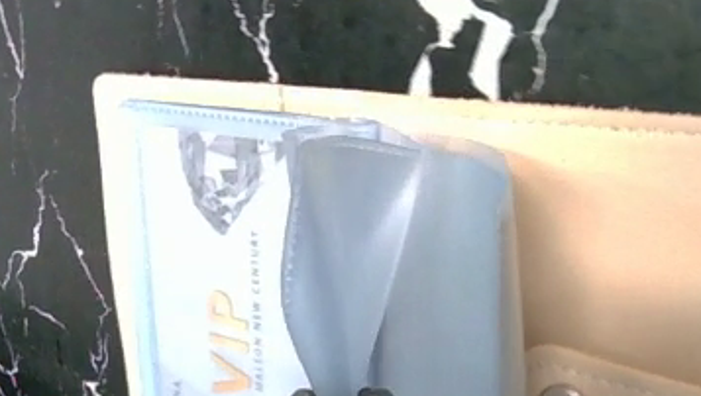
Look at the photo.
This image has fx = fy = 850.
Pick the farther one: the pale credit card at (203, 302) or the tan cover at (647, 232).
pale credit card

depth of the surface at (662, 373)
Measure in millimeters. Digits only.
143

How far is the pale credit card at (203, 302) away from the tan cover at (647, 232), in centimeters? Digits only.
10.6

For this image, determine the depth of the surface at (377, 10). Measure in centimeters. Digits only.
17.1

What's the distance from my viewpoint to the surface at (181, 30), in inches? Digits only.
8.0

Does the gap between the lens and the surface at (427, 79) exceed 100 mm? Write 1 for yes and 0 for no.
1

